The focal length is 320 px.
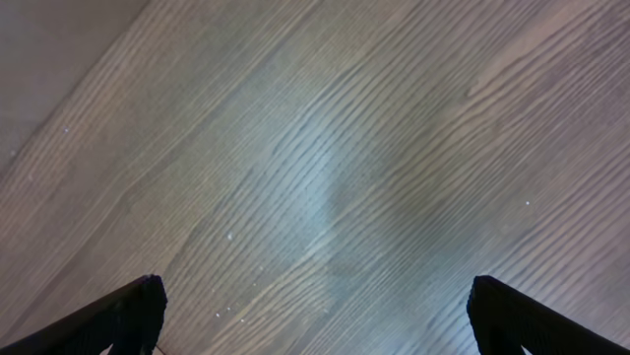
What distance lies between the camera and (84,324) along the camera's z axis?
0.214 ft

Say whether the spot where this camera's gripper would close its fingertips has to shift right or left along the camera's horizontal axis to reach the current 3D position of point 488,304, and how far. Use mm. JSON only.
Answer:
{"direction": "right", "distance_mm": 47}

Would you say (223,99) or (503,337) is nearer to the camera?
(503,337)

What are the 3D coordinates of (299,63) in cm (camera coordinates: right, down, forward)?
(-1.5, -14.0, 39.7)

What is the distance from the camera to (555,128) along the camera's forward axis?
14.27 inches

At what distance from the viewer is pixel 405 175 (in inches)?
15.12

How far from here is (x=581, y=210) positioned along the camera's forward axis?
1.183 feet

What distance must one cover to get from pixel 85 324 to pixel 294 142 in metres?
0.343

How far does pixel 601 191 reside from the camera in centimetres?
35.7

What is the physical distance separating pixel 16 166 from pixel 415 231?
554 millimetres

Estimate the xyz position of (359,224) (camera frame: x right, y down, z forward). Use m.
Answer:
(0.058, 0.059, 0.392)

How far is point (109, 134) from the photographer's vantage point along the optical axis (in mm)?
431

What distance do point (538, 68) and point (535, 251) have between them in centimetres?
21.1

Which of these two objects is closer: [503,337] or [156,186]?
[503,337]

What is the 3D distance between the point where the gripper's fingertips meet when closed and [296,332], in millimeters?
350

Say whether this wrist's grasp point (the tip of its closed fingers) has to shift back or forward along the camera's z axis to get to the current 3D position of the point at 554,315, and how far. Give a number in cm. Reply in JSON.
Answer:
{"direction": "back", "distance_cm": 2.7}

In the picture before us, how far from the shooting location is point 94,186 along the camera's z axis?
1.426 feet

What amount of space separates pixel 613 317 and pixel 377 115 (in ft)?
1.149

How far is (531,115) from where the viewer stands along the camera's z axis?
365 millimetres

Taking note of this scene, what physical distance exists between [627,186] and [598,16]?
0.193 metres

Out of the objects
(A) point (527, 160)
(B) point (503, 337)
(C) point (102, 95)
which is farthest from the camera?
(C) point (102, 95)

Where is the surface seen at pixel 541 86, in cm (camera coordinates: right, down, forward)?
(26.4, -10.3, 36.3)

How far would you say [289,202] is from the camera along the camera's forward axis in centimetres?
40.2

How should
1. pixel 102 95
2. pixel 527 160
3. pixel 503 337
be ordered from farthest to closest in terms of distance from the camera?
1. pixel 102 95
2. pixel 527 160
3. pixel 503 337

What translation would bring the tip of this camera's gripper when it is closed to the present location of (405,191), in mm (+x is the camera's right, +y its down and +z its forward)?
(112, -16, 290)

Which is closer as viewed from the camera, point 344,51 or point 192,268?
point 344,51

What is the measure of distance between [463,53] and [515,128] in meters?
0.106
